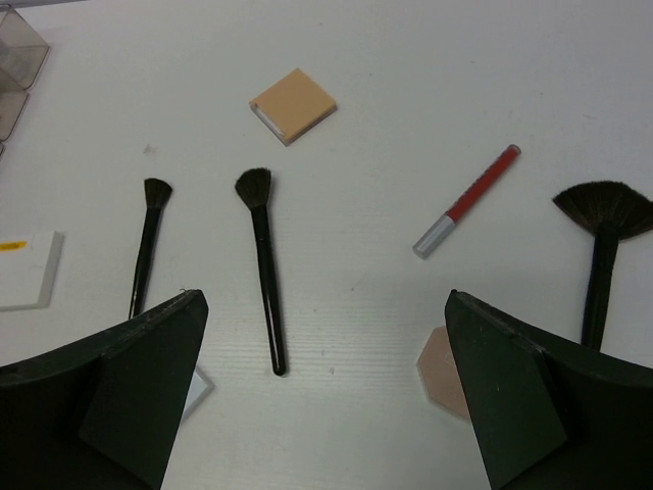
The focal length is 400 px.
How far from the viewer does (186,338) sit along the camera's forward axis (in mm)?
130

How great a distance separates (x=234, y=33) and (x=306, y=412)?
1.408 feet

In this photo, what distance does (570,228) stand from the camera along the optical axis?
0.324 meters

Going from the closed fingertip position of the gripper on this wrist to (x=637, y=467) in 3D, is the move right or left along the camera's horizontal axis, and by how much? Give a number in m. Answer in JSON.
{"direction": "right", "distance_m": 0.048}

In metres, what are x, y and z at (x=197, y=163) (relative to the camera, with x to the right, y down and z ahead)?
(-0.129, -0.082, 0.413)

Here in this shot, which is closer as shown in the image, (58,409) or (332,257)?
(58,409)

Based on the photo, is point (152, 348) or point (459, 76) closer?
point (152, 348)

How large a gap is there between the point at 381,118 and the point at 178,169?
8.38 inches

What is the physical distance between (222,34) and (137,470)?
498 millimetres

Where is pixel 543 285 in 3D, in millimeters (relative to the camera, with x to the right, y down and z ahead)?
(171, 33, 311)

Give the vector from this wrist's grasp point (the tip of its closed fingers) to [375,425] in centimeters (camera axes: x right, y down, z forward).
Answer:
(3.9, 11.2, 14.4)

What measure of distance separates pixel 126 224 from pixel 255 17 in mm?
290

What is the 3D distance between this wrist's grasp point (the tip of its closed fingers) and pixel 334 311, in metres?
0.185

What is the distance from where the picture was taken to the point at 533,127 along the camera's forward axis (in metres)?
0.364

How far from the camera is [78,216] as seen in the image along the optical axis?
41.3cm

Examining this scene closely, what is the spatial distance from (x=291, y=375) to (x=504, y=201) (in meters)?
0.229

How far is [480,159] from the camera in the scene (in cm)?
36.1

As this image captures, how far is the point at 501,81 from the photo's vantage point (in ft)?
1.275

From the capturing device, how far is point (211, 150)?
417 millimetres

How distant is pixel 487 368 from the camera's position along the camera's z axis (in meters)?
0.110

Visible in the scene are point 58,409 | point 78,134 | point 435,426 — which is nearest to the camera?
point 58,409

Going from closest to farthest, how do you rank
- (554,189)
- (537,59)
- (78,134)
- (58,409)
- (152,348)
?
(58,409)
(152,348)
(554,189)
(537,59)
(78,134)

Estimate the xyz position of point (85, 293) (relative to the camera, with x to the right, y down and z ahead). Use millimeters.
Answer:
(-225, 47, 377)

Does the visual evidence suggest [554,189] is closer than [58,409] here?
No

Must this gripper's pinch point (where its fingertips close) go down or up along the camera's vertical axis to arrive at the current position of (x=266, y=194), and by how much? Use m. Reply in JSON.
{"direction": "up", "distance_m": 0.066}

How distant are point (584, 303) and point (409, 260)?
13.4cm

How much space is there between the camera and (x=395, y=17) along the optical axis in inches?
17.47
